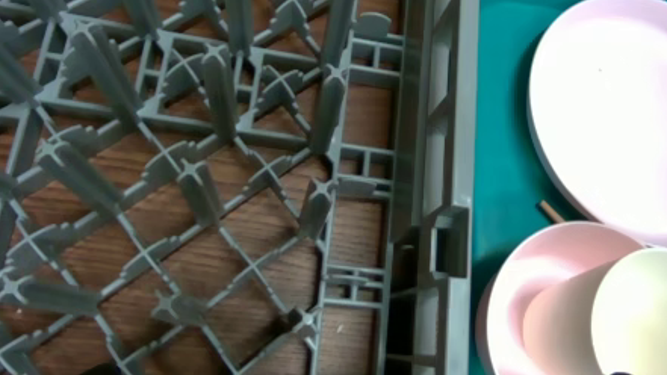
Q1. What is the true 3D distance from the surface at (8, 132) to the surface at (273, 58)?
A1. 0.147 m

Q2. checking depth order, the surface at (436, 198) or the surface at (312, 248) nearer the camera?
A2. The surface at (436, 198)

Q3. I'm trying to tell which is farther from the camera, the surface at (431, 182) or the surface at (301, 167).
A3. The surface at (301, 167)

